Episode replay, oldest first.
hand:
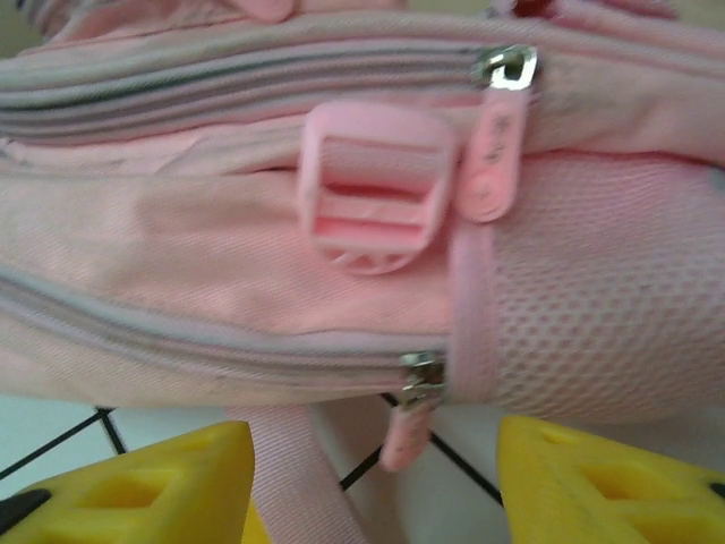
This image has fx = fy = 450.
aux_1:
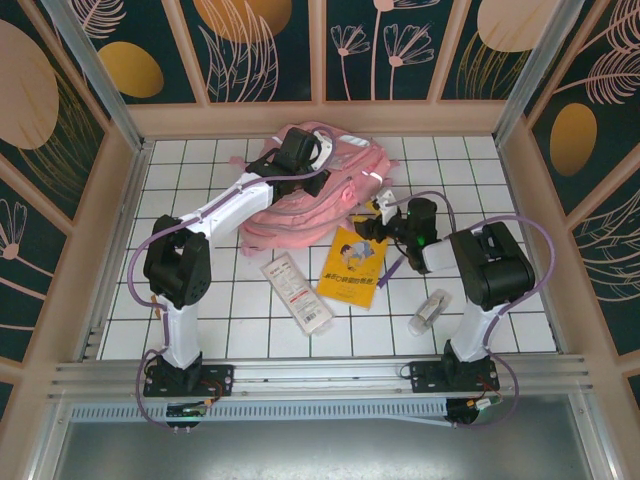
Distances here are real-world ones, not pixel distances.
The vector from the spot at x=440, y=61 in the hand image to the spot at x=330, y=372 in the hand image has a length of 8.1 cm.
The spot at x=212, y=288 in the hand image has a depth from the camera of 11.0 cm.
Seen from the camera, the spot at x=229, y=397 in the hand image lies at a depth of 11.7 cm.
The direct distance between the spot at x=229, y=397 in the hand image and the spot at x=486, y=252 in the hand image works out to 7.5 cm.
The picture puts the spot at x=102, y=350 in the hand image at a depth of 11.2 cm.
